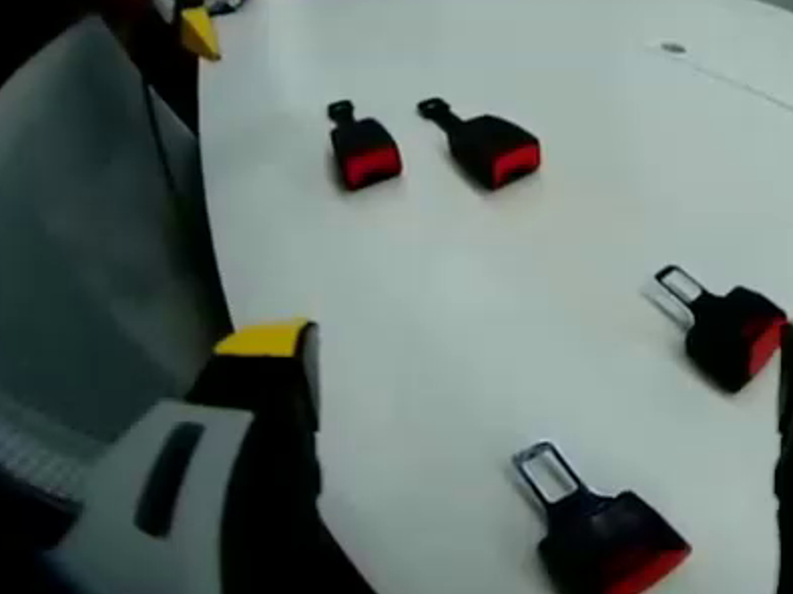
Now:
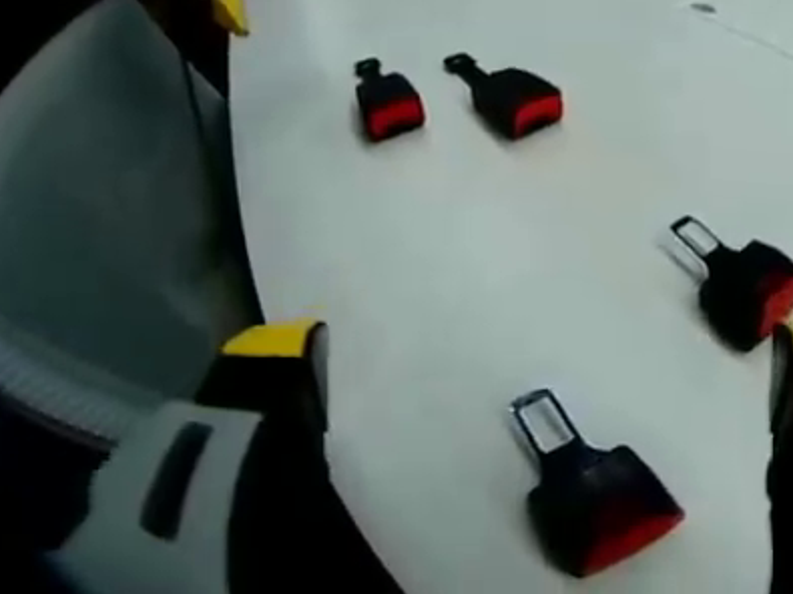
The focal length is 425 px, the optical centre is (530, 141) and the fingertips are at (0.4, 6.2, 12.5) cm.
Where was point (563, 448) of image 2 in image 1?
[568, 498]
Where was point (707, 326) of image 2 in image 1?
[696, 371]
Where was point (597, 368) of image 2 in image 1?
[592, 418]
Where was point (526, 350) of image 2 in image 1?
[517, 401]
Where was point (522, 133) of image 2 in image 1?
[501, 183]
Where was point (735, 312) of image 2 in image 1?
[724, 356]
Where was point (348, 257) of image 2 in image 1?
[330, 310]
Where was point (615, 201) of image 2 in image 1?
[596, 251]
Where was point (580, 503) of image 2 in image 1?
[589, 549]
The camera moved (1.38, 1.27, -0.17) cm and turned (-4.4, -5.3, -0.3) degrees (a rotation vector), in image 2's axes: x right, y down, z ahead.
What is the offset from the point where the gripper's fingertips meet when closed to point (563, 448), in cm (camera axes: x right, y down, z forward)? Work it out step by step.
Match in image 1: (568, 498)
Lens distortion: too large to triangulate
Depth by eye: about 13.8 cm
Right of the camera: about 1.3 cm
Down from the camera: about 12.4 cm
From the fingertips = (right, down, depth) - fingertips = (1.3, 12.4, 13.8) - (0.4, 6.2, 12.5) = (0.9, 6.2, 1.3) cm
Between the fingers? no
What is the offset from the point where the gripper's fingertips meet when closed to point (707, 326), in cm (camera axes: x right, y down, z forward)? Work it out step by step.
Match in image 1: (696, 371)
Lens distortion: too large to triangulate
Depth by eye: about 19.8 cm
Right of the camera: about 9.5 cm
Down from the camera: about 9.9 cm
From the fingertips = (right, down, depth) - fingertips = (9.5, 9.9, 19.8) - (0.4, 6.2, 12.5) = (9.1, 3.7, 7.3) cm
Between the fingers? no
